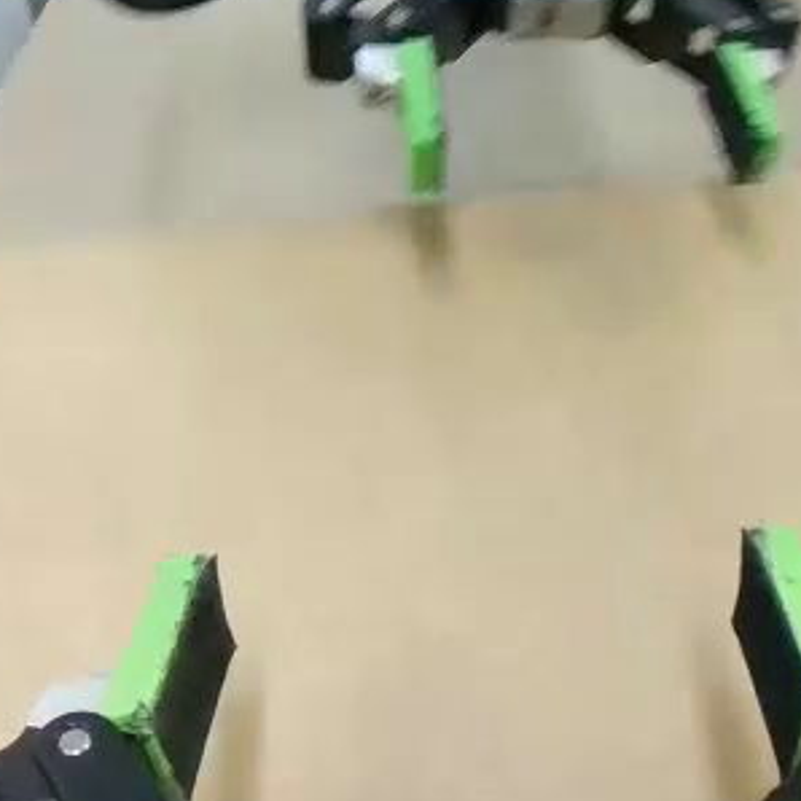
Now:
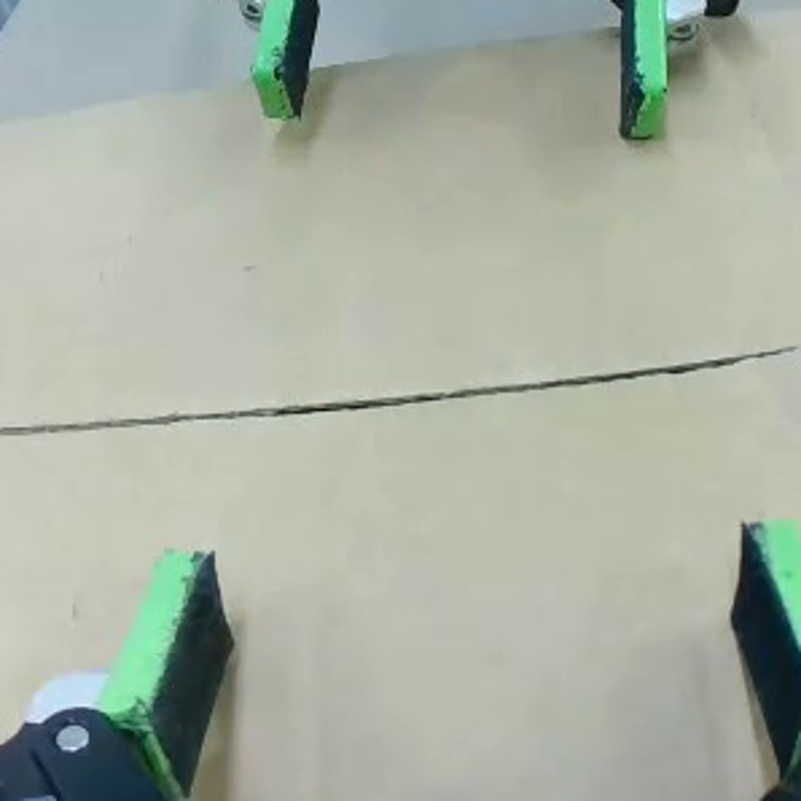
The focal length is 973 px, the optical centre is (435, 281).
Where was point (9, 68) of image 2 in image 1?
out of view
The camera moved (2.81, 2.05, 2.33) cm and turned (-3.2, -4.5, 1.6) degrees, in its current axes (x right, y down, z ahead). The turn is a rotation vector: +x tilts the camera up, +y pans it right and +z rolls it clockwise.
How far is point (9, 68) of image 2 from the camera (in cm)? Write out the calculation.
In image 1: out of view, so can't triangulate
Estimated depth ≈ 51.2 cm
